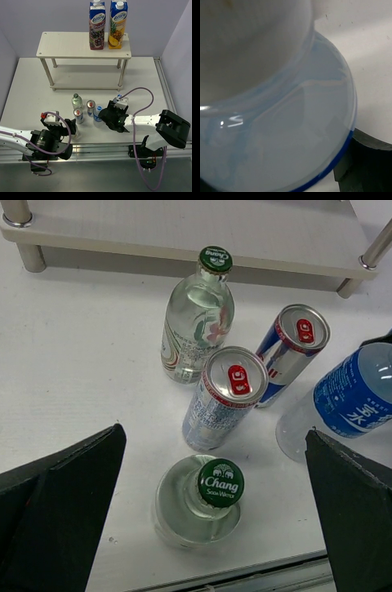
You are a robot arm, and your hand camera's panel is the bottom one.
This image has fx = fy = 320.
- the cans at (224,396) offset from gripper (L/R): 0.3 cm right
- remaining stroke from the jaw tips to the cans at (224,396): 7.3 cm
